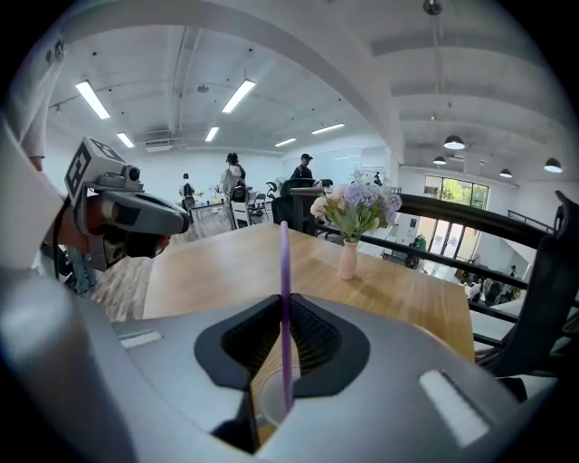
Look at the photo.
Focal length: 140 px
Input: Compare the depth of the spot at (x=364, y=300) and the spot at (x=363, y=165). Which is farther? Answer in JSON.
Output: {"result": "spot at (x=363, y=165)"}
Input: Is the distance from the camera to the spot at (x=281, y=108) smaller than the distance from the camera to the spot at (x=284, y=190)? Answer in JSON.
Output: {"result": false}
Input: Roughly how far is the spot at (x=364, y=300) from the spot at (x=363, y=165) in the actual scene (feet)? Answer in JSON.
Output: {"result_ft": 18.2}
